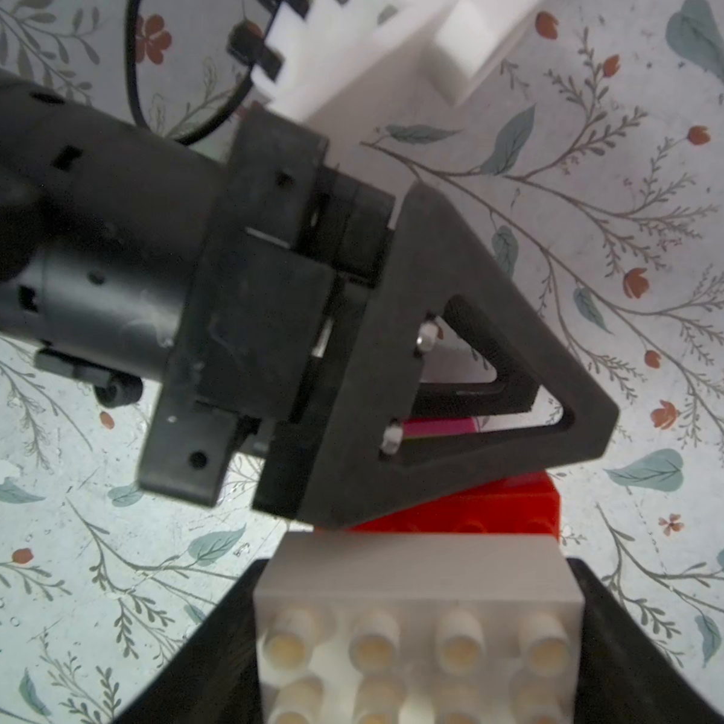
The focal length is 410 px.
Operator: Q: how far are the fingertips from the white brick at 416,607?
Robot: About 2.5cm straight-line.
